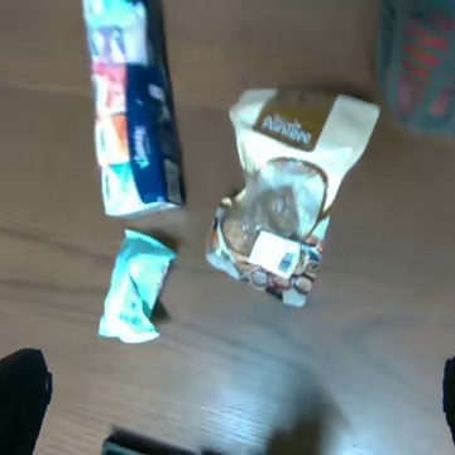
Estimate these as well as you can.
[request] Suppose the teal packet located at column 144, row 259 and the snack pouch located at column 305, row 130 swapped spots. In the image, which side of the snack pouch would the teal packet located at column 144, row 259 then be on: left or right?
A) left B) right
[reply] B
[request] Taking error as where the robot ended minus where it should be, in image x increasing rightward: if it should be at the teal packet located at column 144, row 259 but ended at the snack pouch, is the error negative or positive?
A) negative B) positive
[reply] B
